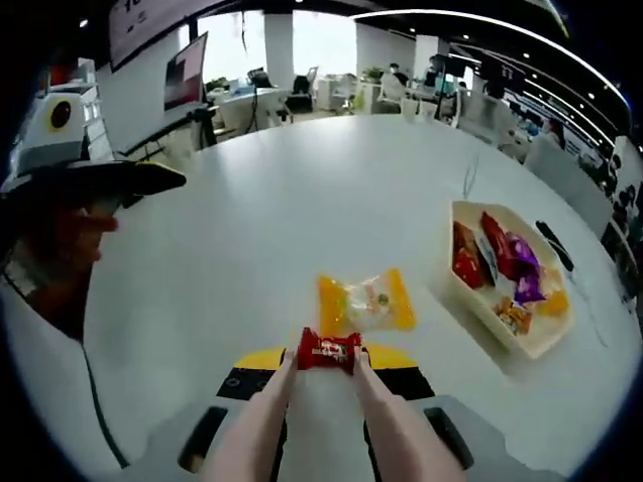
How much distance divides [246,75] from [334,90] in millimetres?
1816

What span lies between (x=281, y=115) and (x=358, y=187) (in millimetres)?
2134

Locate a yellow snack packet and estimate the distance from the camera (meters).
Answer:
[365, 302], 0.152 meters

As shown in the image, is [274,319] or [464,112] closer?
[274,319]

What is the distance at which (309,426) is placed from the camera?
10.0cm

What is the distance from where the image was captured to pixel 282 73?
11.272ft

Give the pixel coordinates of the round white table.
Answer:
[302, 201]

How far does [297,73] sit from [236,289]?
16.633 feet

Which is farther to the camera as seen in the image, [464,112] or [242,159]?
[464,112]

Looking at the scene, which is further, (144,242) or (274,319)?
(144,242)

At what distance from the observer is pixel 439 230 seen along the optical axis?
0.231m

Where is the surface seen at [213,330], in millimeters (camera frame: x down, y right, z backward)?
(72, -89, -148)

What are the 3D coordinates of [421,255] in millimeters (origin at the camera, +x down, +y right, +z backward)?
(14, 103, -203)

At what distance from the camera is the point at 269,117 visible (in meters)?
1.964

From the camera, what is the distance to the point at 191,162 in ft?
1.307

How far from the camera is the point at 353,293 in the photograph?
0.520 ft

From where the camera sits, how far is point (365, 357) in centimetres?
8.9

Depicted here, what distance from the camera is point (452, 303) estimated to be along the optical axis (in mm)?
162

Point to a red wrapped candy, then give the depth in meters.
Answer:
[327, 352], 0.129 meters

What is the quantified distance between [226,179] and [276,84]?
15.222 feet

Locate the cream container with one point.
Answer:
(544, 347)
